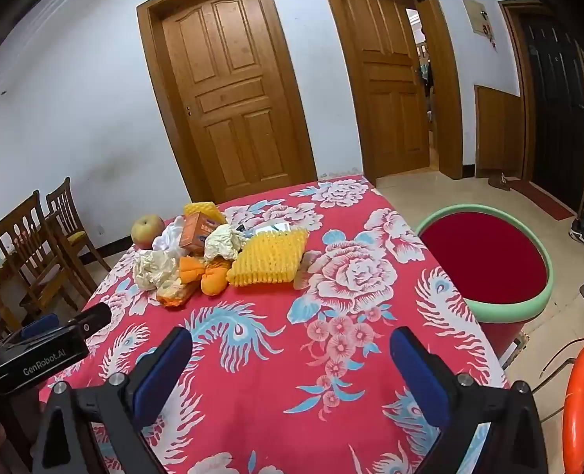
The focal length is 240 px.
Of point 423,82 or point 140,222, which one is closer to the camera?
point 140,222

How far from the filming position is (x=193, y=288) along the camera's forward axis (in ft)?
0.893

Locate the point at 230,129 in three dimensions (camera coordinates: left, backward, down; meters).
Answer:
(0.475, -1.715, -0.857)

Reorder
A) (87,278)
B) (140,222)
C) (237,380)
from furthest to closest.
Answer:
(87,278), (140,222), (237,380)

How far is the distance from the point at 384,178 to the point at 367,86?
82.1 centimetres

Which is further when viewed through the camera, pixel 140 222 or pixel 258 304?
pixel 140 222

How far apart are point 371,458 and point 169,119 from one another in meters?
1.907

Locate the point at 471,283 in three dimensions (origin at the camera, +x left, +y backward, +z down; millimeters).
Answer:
(-373, -390, 86)

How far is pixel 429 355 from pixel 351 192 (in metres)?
0.394

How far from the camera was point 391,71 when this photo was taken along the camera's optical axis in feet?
5.115

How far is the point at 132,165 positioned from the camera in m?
1.575

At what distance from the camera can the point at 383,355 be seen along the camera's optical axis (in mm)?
160

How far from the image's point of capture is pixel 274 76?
1510 millimetres

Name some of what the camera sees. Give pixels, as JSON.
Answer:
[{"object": "orange stool", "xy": [582, 414]}]

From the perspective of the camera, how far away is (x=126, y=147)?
149.0 cm

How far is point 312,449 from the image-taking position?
10.8 cm

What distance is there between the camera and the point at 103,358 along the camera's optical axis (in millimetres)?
197

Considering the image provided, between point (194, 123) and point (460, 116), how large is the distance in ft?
7.148
